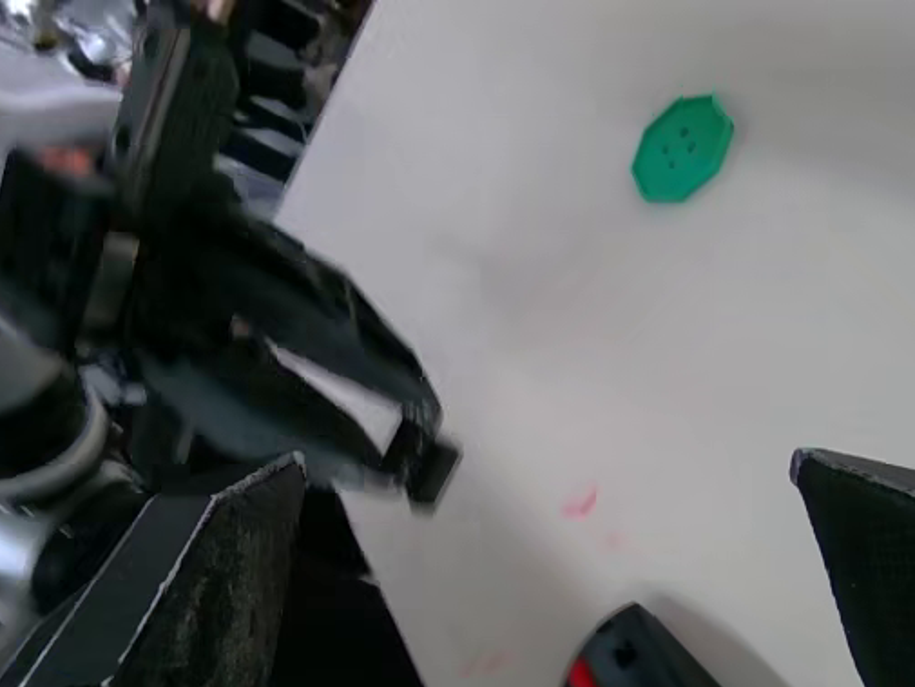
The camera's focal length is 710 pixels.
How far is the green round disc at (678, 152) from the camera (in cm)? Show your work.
Actual span ~ 4.4 cm
Edge pixels: (639, 187), (724, 111)
Apparent span = sqrt((724 - 639)**2 + (187 - 111)**2) = 114 px
Depth = focal length * actual span / apparent span = 710 * 4.4 / 114 = 27.4 cm
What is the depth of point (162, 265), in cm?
15.7
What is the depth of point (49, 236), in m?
0.145
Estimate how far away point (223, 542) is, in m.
0.073
